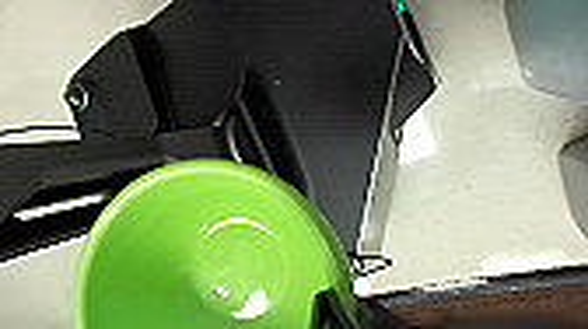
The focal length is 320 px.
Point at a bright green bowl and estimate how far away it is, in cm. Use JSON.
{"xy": [211, 253], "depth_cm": 19.0}
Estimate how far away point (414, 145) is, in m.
0.68
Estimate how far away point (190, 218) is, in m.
0.18
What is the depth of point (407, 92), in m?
0.42
